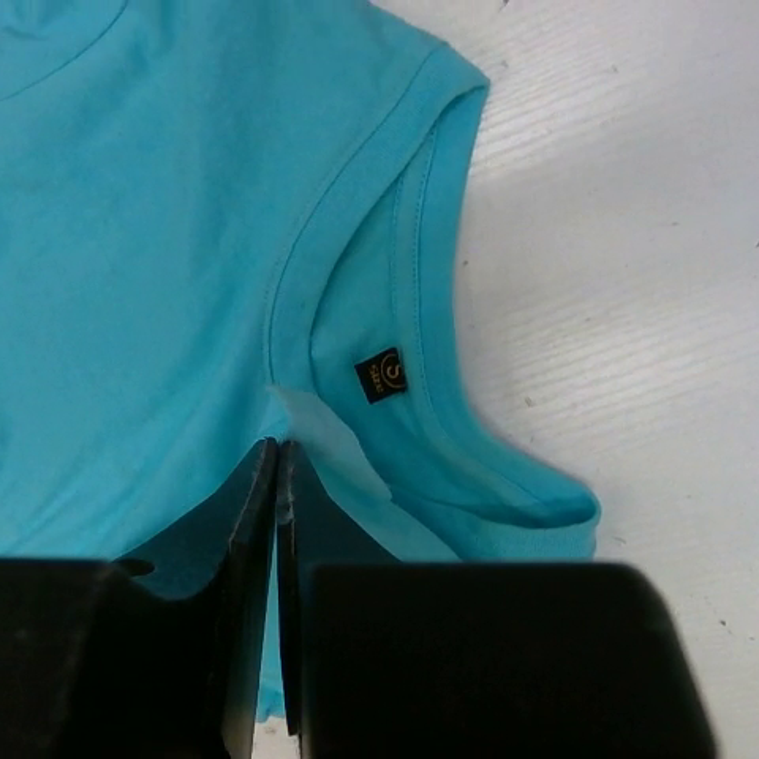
The width of the small black label at column 383, row 375 is 16 millimetres.
The small black label at column 383, row 375 and the turquoise t-shirt at column 119, row 241 are 117 millimetres apart.
